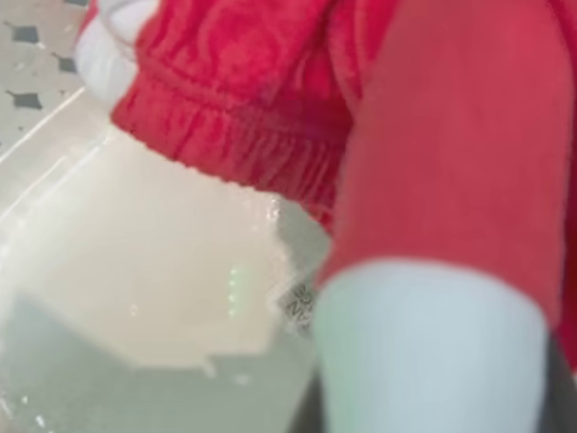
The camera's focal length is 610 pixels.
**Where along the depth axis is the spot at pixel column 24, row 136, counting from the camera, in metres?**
Depth: 0.150 m.

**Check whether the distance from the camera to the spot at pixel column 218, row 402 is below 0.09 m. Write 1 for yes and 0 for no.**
0

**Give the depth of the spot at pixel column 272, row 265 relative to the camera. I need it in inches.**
I'd estimate 7.0 in.

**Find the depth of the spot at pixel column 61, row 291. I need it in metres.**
Its depth is about 0.174 m.

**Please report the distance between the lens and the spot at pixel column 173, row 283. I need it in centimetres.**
It's 17.8 cm away.

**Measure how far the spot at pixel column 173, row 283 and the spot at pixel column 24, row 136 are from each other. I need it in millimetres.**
54 mm or so.

